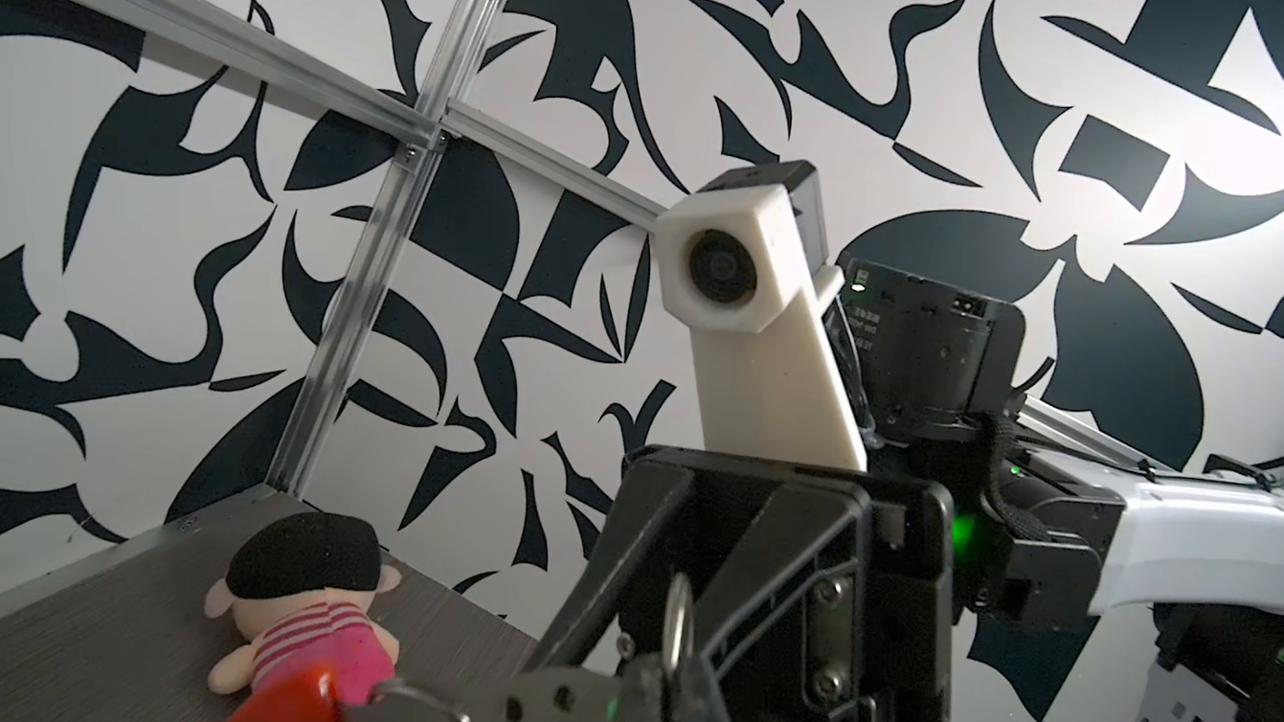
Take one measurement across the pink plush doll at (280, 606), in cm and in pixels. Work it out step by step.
Actual size: about 12.7 cm
Edge pixels: (205, 605), (368, 609)
Size in pixels = sqrt((368 - 205)^2 + (609 - 605)^2) = 163 px
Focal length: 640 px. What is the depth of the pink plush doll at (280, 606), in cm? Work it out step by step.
Distance = focal length * actual size / size in pixels = 640 * 12.7 / 163 = 49.9 cm
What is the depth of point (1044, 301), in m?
0.695
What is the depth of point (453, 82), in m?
0.720
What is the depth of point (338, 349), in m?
0.752
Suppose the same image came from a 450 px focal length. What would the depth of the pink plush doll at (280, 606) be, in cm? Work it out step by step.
Distance = focal length * actual size / size in pixels = 450 * 12.7 / 163 = 35.1 cm
